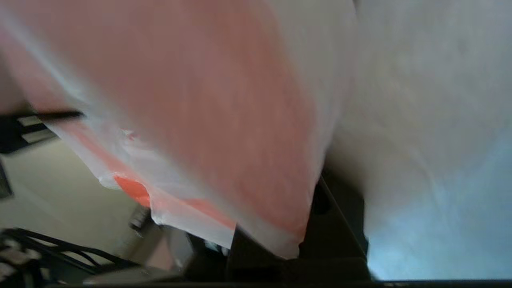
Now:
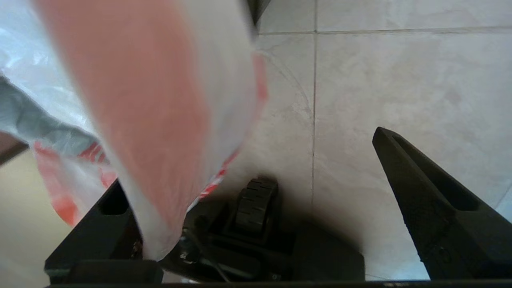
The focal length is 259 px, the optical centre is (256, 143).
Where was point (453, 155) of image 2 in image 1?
[456, 102]
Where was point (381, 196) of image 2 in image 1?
[386, 142]
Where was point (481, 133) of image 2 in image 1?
[484, 80]
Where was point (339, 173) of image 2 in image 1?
[349, 120]
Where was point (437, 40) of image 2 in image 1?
out of view
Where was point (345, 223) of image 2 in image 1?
[351, 168]
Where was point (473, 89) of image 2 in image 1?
[482, 37]
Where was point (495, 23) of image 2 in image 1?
out of view
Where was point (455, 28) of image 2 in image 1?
out of view
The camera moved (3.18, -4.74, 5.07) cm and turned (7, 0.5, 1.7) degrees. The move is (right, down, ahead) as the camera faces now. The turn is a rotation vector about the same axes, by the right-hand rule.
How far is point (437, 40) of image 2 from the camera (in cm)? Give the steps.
Same point in image 1: out of view, so can't triangulate
Depth by eye ≈ 33.0 cm
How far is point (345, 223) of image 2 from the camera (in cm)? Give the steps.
Same point in image 1: (351, 168)
Lens distortion: small
Without the rotation = (351, 168) rotated by (-7, -0.5, -1.7) degrees = (351, 197)
Disparity in y = 197 - 223 = -26 px
Pixels from centre = 197 - 143 = 54 px
Depth = (focal length · move down - pixels from centre · move ahead) / disparity = (259 · (-4.74) - 54 · 5.07) / (-26) = (-1227.66 - 273.78) / (-26) = -1501.44 / (-26) = 57.7 cm
